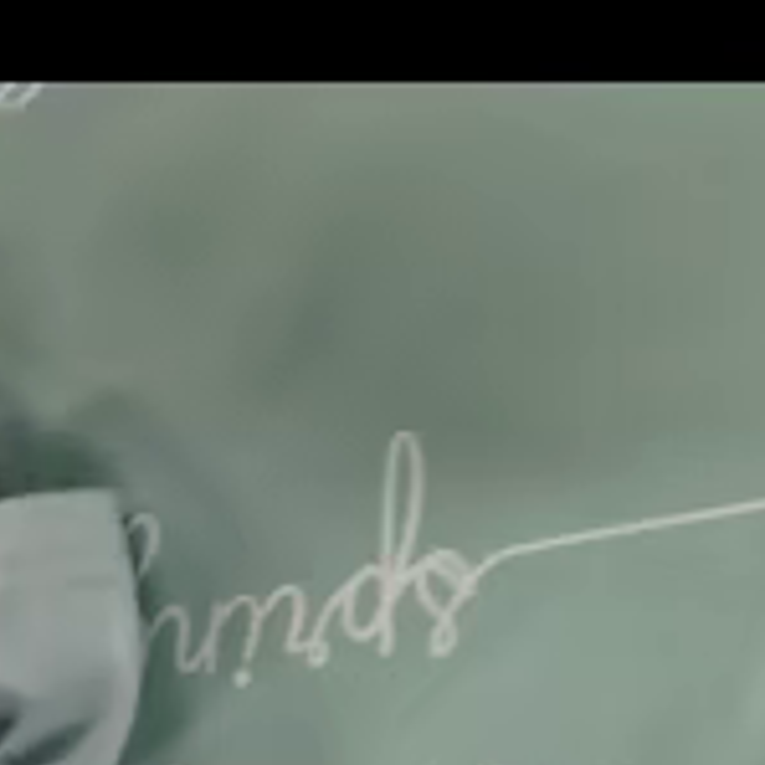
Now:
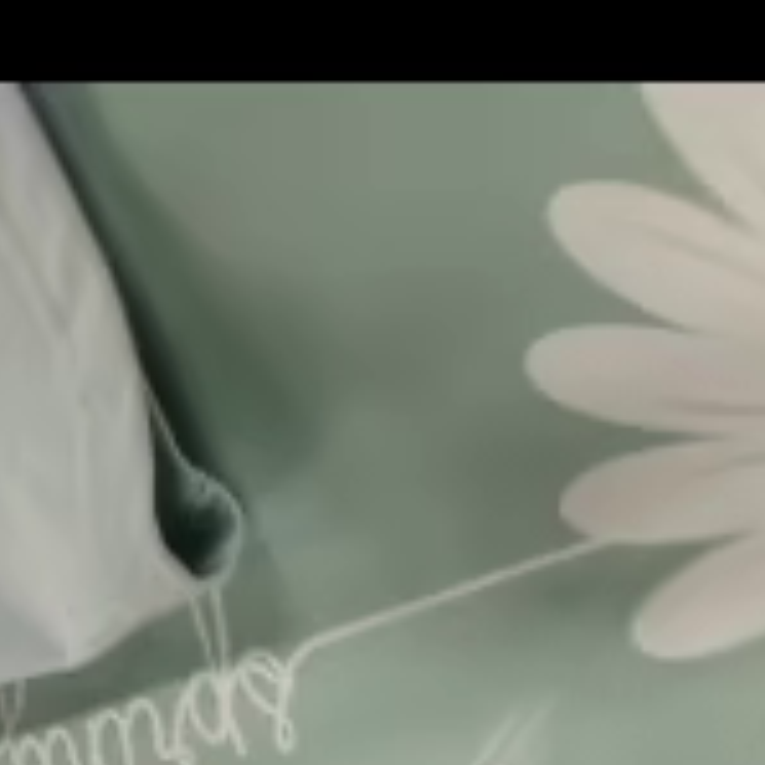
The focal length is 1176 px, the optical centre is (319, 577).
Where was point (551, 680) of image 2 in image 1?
[746, 616]
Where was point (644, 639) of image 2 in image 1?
out of view
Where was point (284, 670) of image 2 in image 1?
[469, 574]
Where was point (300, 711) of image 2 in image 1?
[469, 618]
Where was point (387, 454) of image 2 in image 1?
[650, 382]
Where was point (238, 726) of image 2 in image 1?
[393, 625]
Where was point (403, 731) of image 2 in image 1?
[571, 650]
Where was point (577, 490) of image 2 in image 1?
out of view
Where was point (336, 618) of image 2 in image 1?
[539, 532]
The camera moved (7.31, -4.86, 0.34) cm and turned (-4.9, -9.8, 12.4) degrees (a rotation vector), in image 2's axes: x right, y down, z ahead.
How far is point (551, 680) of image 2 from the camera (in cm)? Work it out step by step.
In image 1: (746, 616)
Lens distortion: small
Corrected for the turn = (746, 616) rotated by (4.9, 9.8, -12.4) degrees = (979, 391)
Disparity in x = 979 − 551 = 428 px
Pixels from centre = 979 − 319 = 660 px
Depth = (focal length × move right − pixels from centre × move ahead) / disparity = (1176 × 7.31 − 660 × 0.34) / 428 = (8596.56 − 224.4) / 428 = 8372.16 / 428 = 19.6 cm
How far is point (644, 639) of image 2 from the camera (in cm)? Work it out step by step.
In image 1: out of view, so can't triangulate
Estimated depth ≈ 18.4 cm
